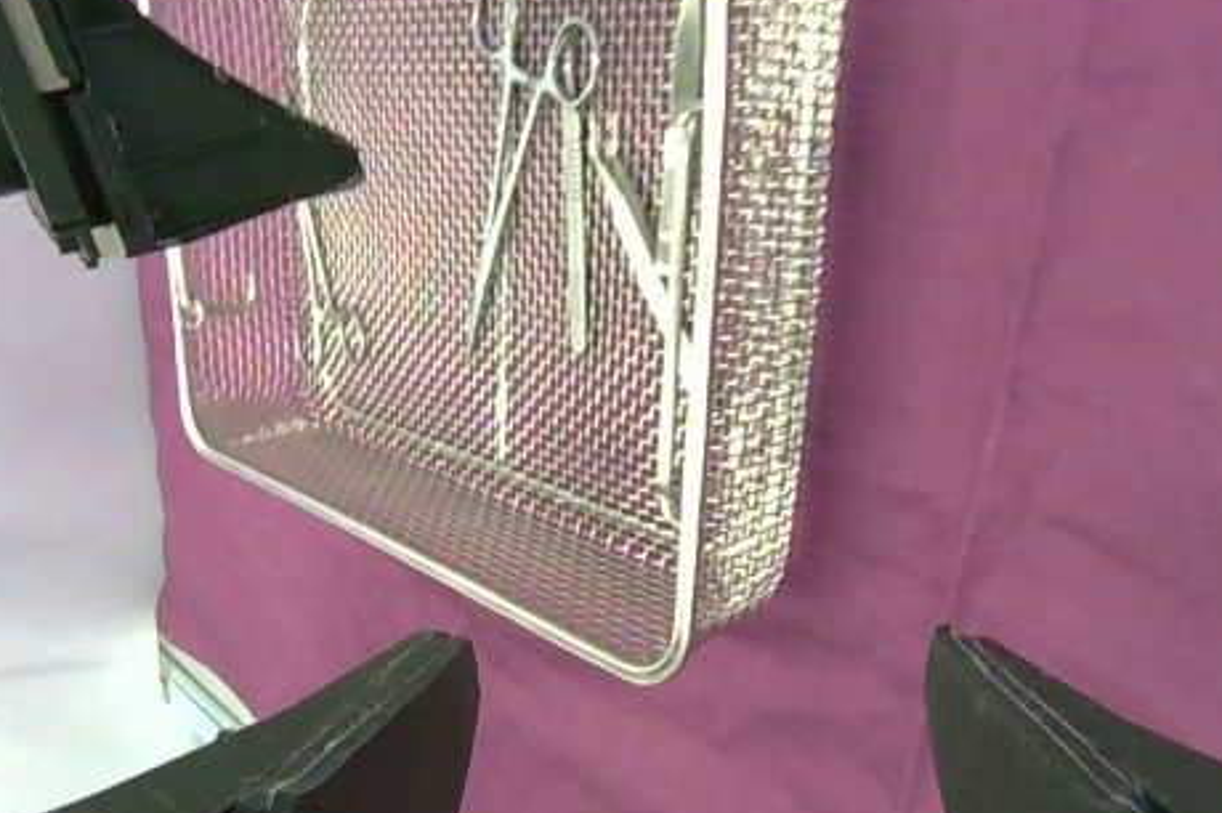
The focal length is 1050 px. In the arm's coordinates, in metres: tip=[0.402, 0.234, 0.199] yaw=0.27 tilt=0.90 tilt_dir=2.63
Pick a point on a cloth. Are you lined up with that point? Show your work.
Cloth: at (1188, 394)
Going straight down, the gripper lands at: (1150, 435)
Error right in the picture ≈ 0.009 m
Error up in the picture ≈ 0.012 m
Picture right, in the arm's axes = (cos(yaw), sin(yaw)) = (cos(0.27), sin(0.27)) = (0.964, 0.267)
Picture up, in the arm's axes = (-sin(yaw), cos(yaw)) = (-0.267, 0.964)
Move = error right × picture right + error up × picture up = 0.009 × (0.964, 0.267) + 0.012 × (-0.267, 0.964) = (0.005, 0.014) m
New position = tip + move = (0.402, 0.234) + (0.005, 0.014) = (0.407, 0.248) m
Length of the move = √(0.005² + 0.014²) = 0.015 m
Lined up (within 0.02 m)? 0.015 < 0.02, so yes
